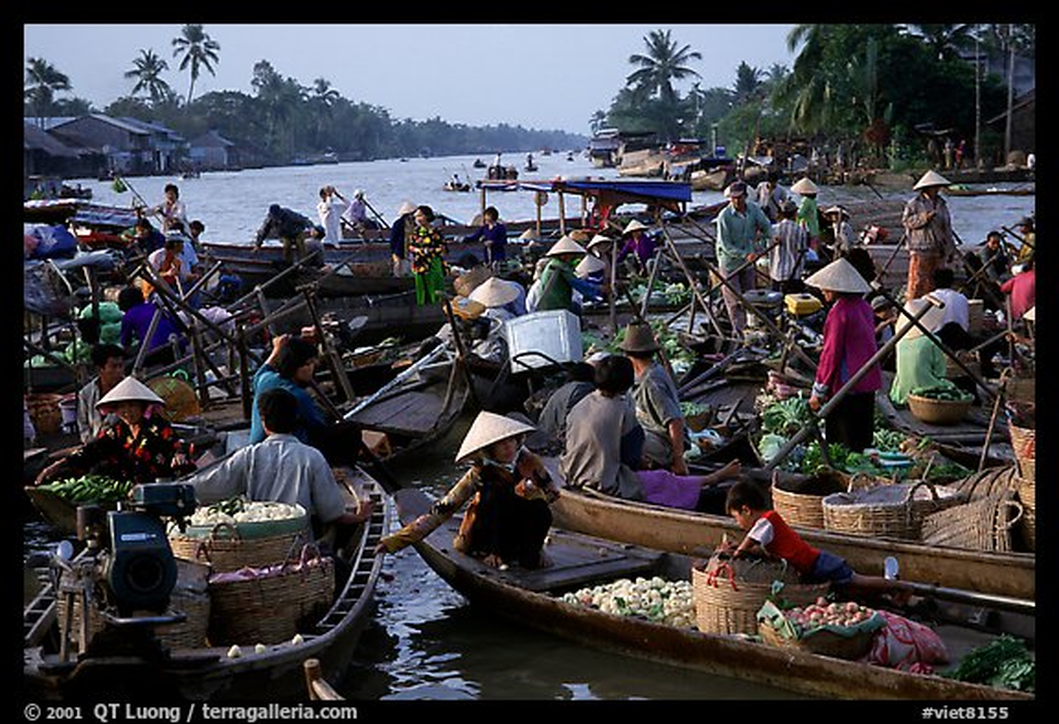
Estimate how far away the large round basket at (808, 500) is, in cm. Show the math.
Endpoints: (771, 488), (847, 488)
True size ≈ 38.0 cm
Size in pixels = 847 − 771 = 76 px
Focal length ≈ 1520 px
Depth = focal length × true size / size in pixels = 1520 × 38.0 / 76 = 760.0 cm
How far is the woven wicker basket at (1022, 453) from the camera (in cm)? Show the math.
Endpoints: (1023, 427), (1023, 478)
True size ≈ 22.5 cm
Size in pixels = 478 − 427 = 51 px
Depth = focal length × true size / size in pixels = 1520 × 22.5 / 51 = 670.6 cm
